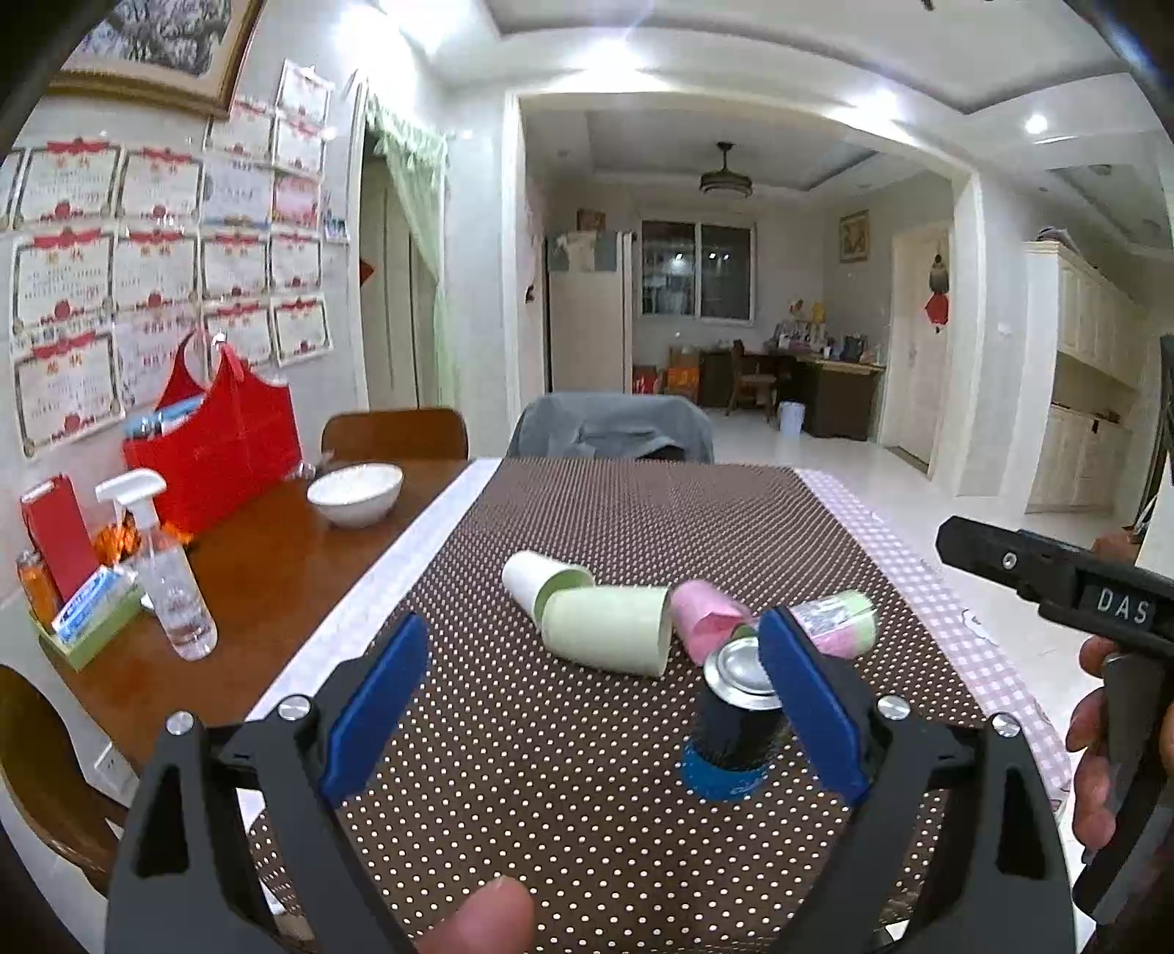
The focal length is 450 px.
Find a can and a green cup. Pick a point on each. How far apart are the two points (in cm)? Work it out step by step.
Can: at (739, 723), depth ≈ 22.2 cm
Green cup: at (605, 627), depth ≈ 35.5 cm
Difference in the image plane ≈ 7.5 cm
Depth difference = 35.5 − 22.2 = 13.3 cm
Distance = √(difference in the image plane² + depth difference²) = √(7.5² + 13.3²) = 15.3 cm
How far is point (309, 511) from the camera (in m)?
0.70
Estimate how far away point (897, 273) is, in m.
2.92
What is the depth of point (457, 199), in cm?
205.2
